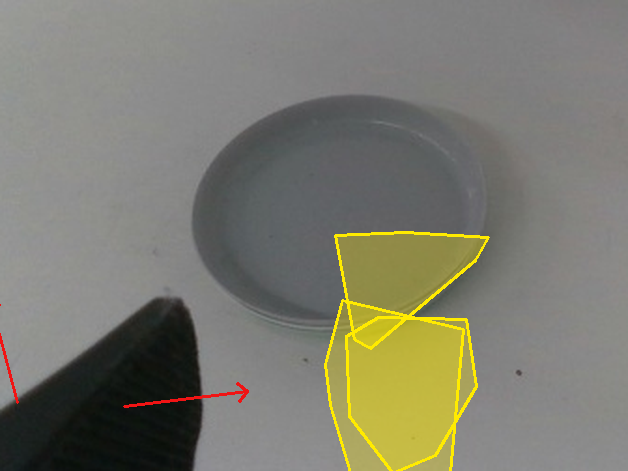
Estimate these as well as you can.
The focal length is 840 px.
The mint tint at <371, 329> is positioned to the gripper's left.
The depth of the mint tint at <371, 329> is 49.8cm.
